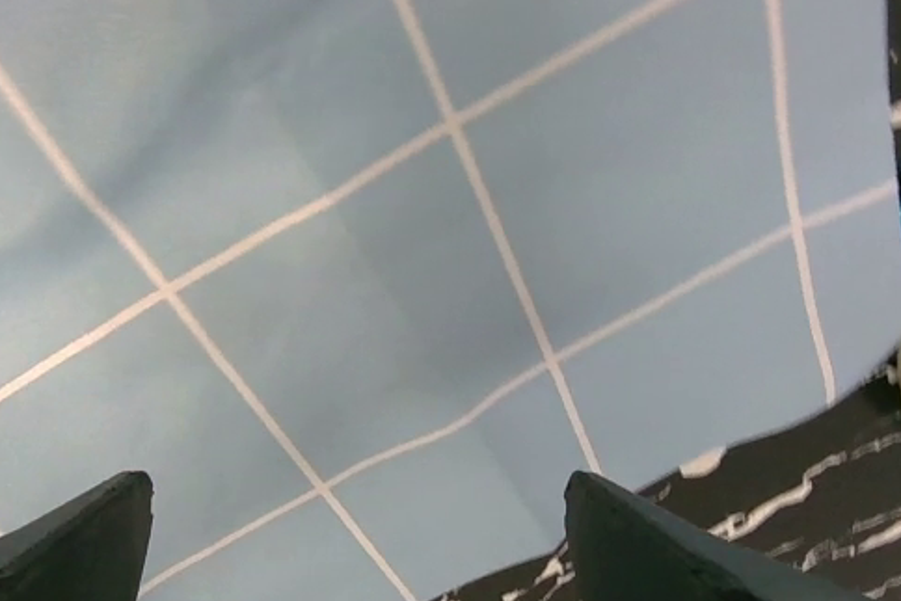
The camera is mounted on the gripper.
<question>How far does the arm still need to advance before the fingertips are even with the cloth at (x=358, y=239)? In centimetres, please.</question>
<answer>roughly 7.1 cm</answer>
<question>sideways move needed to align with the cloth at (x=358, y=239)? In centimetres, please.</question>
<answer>right: 0.1 cm</answer>
